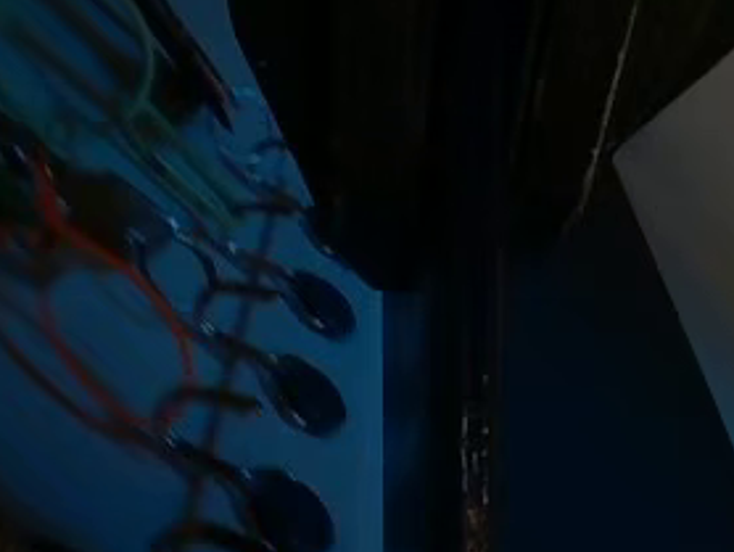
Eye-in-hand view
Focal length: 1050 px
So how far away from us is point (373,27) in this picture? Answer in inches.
2.9 in

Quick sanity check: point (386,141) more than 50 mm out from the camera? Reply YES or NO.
YES

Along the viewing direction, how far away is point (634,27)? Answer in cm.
7.4 cm

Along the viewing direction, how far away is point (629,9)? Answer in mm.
73 mm

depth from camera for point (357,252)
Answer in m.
0.087 m

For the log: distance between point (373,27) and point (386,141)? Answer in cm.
0.9 cm

